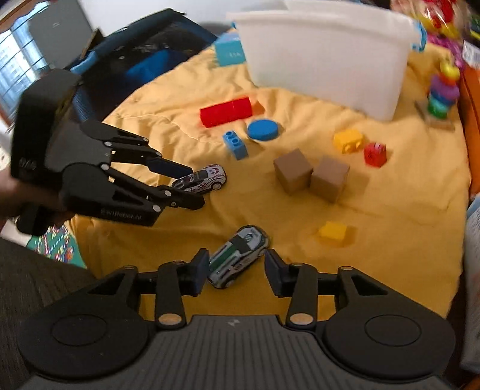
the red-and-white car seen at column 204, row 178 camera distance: 9.1 inches
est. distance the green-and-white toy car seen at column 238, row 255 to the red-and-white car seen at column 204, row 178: 3.8 inches
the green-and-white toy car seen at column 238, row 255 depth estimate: 6.7 inches
